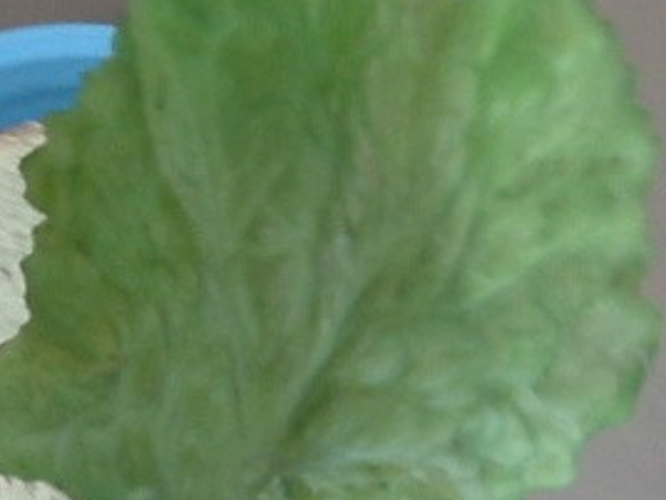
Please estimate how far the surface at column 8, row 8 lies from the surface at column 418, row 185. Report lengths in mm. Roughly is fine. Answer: roughly 197 mm
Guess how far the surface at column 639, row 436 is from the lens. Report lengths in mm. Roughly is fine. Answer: It's 293 mm away.
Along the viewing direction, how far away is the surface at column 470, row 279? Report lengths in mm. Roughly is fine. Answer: Maybe 142 mm.
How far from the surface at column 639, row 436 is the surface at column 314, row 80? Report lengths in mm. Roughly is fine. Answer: About 201 mm, straight-line.
